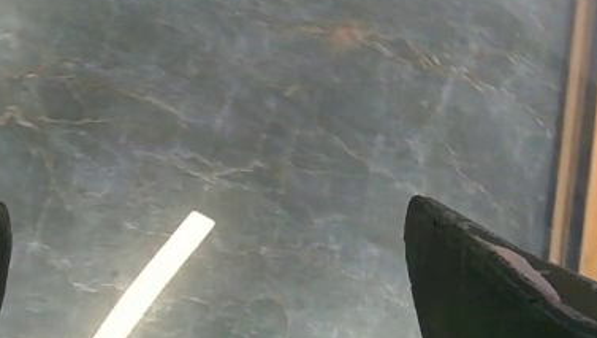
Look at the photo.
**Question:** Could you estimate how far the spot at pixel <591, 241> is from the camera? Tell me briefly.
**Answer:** The spot at pixel <591, 241> appears at a camera distance of 392 millimeters.

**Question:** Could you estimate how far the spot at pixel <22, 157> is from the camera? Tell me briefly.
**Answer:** The spot at pixel <22, 157> appears at a camera distance of 260 millimeters.

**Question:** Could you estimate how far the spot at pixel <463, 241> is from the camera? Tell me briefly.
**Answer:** The spot at pixel <463, 241> appears at a camera distance of 120 millimeters.

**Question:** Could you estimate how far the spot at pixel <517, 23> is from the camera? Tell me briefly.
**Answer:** The spot at pixel <517, 23> appears at a camera distance of 358 millimeters.

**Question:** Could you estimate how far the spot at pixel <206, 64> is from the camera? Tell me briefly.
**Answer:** The spot at pixel <206, 64> appears at a camera distance of 290 millimeters.

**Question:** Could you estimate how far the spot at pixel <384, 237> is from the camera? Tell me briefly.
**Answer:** The spot at pixel <384, 237> appears at a camera distance of 336 millimeters.

